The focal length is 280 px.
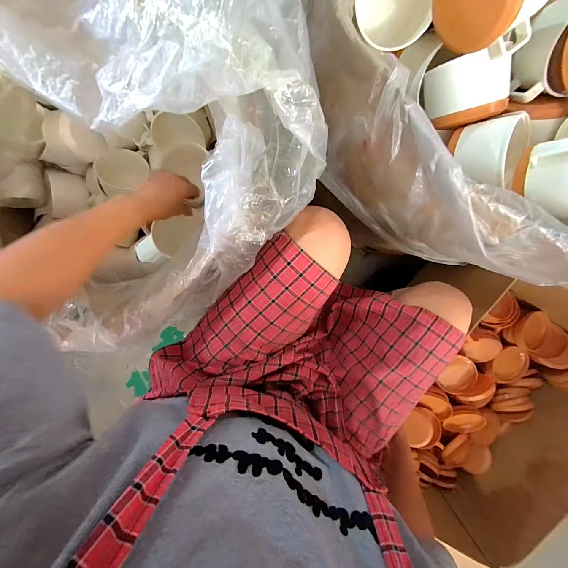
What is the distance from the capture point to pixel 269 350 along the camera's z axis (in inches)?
16.72

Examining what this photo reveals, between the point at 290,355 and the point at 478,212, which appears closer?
the point at 478,212

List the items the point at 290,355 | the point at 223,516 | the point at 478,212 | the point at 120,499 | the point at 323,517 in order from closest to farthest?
1. the point at 120,499
2. the point at 223,516
3. the point at 323,517
4. the point at 478,212
5. the point at 290,355

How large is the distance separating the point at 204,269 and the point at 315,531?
0.283m

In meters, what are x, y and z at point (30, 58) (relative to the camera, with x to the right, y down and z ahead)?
(-0.272, -0.242, 0.298)

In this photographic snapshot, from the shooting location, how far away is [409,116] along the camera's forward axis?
300 mm

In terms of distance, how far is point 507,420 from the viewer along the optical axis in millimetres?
793

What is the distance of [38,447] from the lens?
188 millimetres

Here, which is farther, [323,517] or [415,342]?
[415,342]

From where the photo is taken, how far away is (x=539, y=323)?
29.22 inches

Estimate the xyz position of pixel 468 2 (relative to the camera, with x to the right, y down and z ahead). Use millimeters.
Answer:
(211, -322, 318)

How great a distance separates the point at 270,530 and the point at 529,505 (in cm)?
85.4

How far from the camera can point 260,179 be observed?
312 millimetres

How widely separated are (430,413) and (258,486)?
687 millimetres

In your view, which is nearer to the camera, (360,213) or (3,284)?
(3,284)

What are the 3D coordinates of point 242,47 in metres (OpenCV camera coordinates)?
(-0.036, -0.202, 0.237)

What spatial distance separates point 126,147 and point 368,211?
1.818 feet

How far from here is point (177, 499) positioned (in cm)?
19.8

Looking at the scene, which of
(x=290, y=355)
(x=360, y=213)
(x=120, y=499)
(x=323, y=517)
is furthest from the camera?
(x=360, y=213)

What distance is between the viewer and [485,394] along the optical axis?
2.517 ft

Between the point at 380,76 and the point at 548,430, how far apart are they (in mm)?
953

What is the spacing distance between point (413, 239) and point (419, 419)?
20.89 inches

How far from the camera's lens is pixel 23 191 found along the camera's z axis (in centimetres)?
65.3
